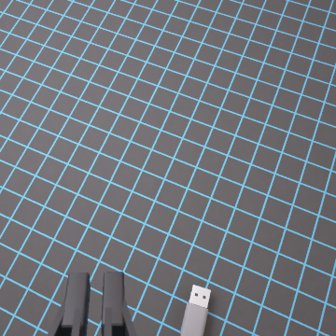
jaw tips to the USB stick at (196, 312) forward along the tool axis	47 millimetres
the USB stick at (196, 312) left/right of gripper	right
